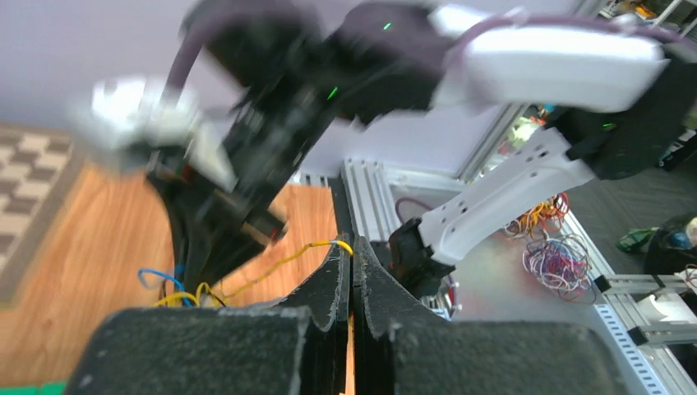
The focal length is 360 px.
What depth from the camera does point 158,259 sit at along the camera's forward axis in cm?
49.2

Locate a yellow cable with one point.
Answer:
(283, 261)

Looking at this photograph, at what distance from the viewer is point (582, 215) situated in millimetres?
2436

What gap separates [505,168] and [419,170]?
41.4 cm

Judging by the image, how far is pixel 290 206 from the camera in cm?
63.0

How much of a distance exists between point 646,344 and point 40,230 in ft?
3.226

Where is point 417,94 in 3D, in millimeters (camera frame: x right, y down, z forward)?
(43, -74, 247)

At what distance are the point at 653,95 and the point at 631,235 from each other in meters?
2.545

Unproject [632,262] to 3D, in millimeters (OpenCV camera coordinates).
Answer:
(1766, 389, 2233)

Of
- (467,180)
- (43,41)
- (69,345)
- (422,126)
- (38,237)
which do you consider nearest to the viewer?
(69,345)

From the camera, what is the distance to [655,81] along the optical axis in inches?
10.84

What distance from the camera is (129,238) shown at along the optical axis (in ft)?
1.639

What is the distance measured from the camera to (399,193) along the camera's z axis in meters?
0.744

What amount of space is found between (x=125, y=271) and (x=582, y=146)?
0.557 m

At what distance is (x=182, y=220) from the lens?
0.772 ft

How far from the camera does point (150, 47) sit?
20.57 inches

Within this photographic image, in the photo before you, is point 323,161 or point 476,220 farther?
point 323,161

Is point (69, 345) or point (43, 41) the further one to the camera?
point (43, 41)
